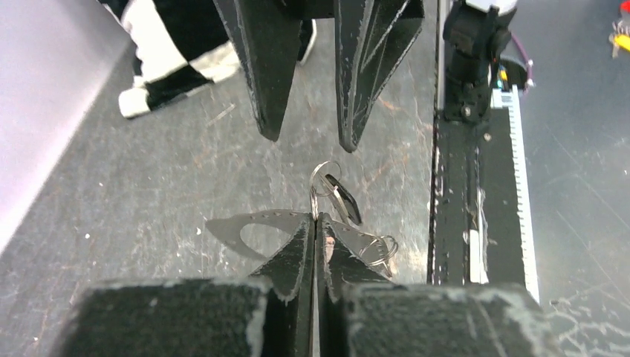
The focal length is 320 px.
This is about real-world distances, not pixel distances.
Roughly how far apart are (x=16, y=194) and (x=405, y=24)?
74.1 cm

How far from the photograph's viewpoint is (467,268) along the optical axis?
16.63 inches

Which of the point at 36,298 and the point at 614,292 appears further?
the point at 36,298

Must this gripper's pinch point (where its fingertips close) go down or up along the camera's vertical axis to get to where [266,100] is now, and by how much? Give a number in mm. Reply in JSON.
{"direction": "up", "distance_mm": 59}

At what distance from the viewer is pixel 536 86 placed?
0.533m

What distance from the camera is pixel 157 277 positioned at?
484 mm

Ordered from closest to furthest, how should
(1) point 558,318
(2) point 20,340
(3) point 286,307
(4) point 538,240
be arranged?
(3) point 286,307, (1) point 558,318, (4) point 538,240, (2) point 20,340

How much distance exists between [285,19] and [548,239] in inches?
17.28

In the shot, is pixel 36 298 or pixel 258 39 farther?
pixel 36 298

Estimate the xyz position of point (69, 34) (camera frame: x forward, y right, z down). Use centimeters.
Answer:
(65.6, -51.7, -29.9)

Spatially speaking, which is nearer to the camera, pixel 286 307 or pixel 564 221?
pixel 286 307

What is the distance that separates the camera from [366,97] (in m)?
0.156

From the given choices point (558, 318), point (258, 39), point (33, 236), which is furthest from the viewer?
point (33, 236)

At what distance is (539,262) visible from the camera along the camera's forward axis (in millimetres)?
410

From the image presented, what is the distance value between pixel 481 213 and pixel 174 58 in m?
0.579

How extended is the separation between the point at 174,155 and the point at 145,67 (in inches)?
7.11

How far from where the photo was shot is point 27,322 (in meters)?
0.483

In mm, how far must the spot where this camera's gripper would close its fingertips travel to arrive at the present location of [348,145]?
39

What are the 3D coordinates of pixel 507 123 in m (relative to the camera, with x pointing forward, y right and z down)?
(0.509, 0.298, -0.089)

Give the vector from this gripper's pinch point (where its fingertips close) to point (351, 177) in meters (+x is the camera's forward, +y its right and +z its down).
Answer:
(0.361, 0.052, -0.022)

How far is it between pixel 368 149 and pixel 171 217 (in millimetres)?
342

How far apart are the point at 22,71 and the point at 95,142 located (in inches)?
6.48

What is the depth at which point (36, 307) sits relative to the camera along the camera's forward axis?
0.492m

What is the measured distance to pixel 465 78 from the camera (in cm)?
52.5

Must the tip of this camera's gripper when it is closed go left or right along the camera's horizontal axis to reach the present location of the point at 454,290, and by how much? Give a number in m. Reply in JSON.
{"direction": "right", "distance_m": 0.016}

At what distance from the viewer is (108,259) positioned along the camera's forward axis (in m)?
0.510

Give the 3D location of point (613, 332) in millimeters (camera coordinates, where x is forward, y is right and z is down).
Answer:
(366, 336, 175)
